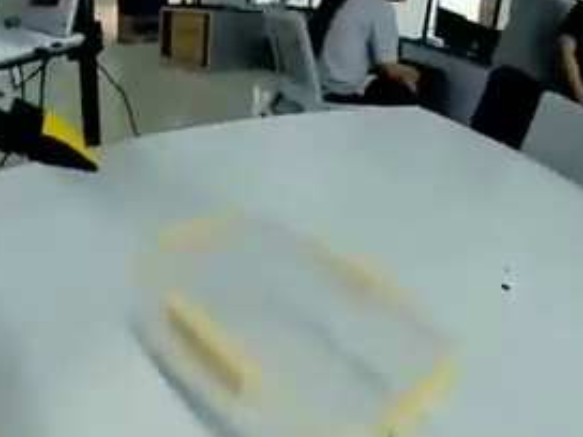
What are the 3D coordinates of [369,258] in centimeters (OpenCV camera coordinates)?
(7.4, 3.6, 42.1)

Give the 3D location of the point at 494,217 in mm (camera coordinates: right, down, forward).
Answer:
(274, -9, 567)

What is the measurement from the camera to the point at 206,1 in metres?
4.958

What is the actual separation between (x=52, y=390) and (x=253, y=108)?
327.6cm

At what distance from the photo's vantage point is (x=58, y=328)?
0.916ft

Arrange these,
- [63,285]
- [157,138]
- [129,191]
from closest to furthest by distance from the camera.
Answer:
[63,285] → [129,191] → [157,138]

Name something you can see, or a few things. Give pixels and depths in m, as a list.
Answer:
- container (292,330): 0.317 m

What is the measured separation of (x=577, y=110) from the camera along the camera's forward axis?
0.889 m

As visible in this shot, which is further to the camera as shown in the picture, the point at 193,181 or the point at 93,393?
the point at 193,181

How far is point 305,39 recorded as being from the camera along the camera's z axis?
1521 millimetres

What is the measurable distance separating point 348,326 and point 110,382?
0.581 ft

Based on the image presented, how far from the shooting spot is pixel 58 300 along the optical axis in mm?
305

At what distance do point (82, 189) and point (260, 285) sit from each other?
25.0cm

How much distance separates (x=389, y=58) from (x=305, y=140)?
3.933ft

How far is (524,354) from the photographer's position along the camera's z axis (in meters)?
0.333

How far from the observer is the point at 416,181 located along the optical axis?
62.7 cm

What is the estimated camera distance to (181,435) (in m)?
0.226

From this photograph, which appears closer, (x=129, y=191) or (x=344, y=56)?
(x=129, y=191)
